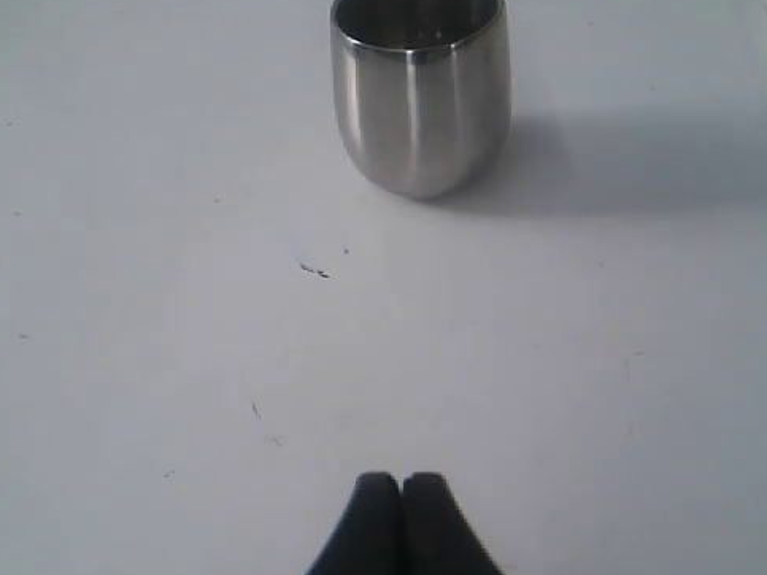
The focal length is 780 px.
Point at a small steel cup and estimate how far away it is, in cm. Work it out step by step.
Location: (420, 54)
Edges: (335, 89), (509, 83)
Size in pixels = √((509 - 335)² + (89 - 83)²) = 174 px
Actual size ≈ 6.9 cm
Depth = focal length · actual size / size in pixels = 780 · 6.9 / 174 = 30.9 cm
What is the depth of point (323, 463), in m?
0.257
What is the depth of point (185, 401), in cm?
28.0
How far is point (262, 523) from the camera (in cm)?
24.4
